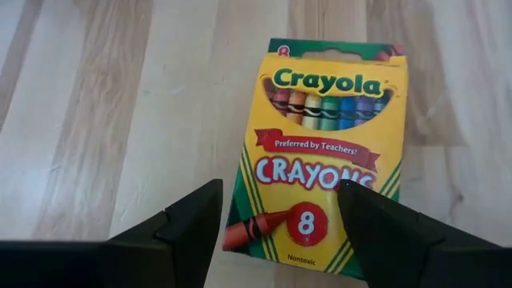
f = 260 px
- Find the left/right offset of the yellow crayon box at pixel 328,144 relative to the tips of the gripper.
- right: 2.1 centimetres
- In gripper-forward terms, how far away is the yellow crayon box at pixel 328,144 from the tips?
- 1.2 centimetres
